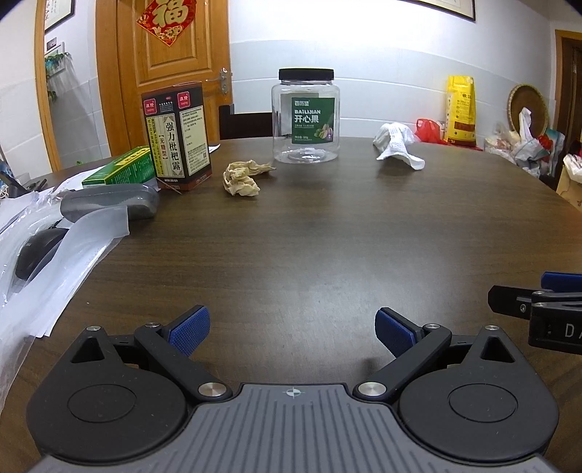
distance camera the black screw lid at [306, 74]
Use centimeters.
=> 35.5 centimeters
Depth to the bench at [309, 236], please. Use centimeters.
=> 26.7 centimeters
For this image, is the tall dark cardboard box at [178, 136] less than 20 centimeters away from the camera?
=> no
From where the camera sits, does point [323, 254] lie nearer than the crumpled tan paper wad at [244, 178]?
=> yes
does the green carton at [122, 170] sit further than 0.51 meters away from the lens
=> no
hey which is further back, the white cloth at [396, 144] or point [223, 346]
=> the white cloth at [396, 144]
